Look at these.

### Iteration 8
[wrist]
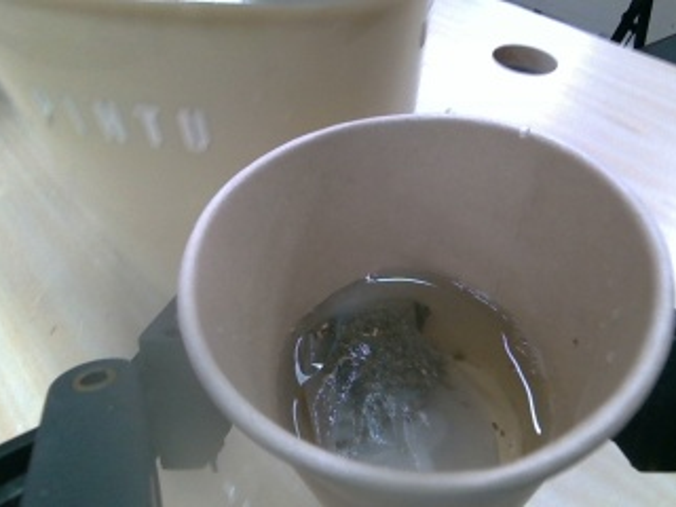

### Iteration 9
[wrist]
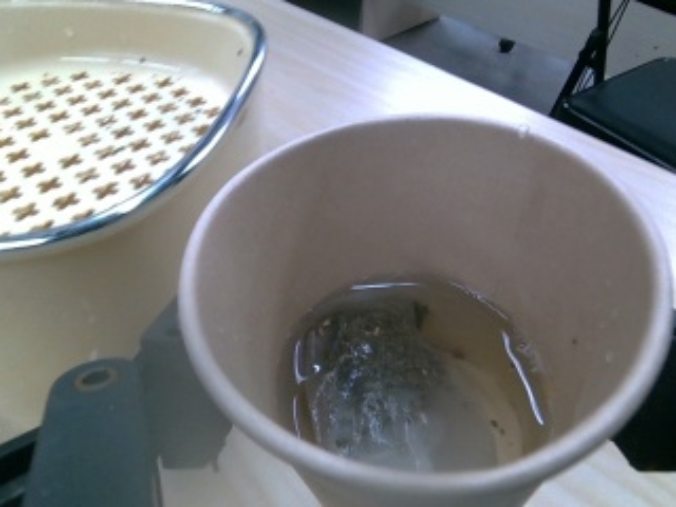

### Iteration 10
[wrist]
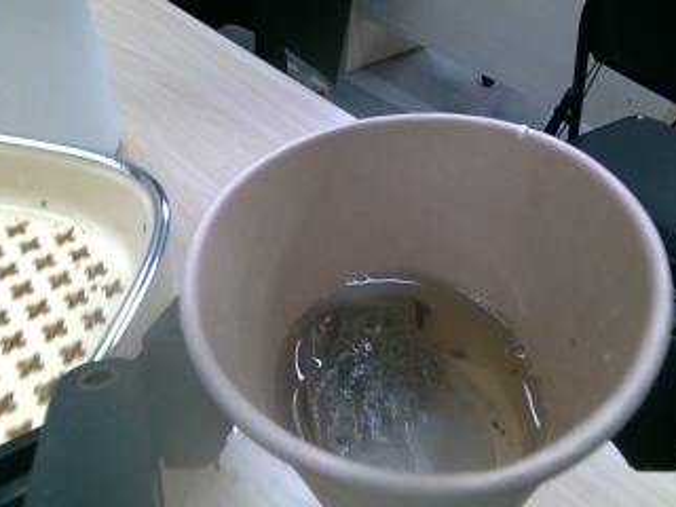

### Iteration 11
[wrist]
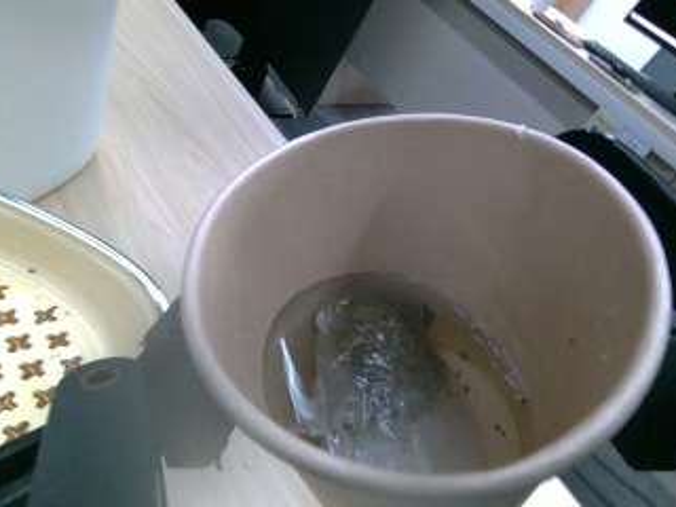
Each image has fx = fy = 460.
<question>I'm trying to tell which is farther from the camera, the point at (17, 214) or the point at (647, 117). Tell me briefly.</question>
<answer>I'd go with the point at (647, 117).</answer>
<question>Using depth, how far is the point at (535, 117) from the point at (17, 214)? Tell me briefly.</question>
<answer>It comes to 144.8 cm.</answer>
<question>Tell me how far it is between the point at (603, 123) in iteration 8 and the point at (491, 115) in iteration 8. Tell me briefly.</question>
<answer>Best guess: 7.4 cm.</answer>
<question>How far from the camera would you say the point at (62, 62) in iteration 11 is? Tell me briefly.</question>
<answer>It's roughly 26.5 cm from the lens.</answer>
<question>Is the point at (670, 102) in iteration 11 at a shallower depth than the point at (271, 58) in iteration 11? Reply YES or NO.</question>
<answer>YES</answer>
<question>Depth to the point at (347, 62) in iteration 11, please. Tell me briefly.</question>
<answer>Roughly 187.8 cm.</answer>
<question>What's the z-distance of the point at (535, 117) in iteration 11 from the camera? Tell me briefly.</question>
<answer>Close to 136.1 cm.</answer>
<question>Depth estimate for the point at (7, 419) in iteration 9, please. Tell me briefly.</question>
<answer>It's roughly 20.5 cm from the lens.</answer>
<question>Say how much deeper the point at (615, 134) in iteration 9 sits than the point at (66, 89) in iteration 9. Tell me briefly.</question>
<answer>My estimate is 61.5 cm.</answer>
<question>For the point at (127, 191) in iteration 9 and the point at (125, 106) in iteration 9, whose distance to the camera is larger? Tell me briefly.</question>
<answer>The point at (125, 106) in iteration 9 is further away.</answer>
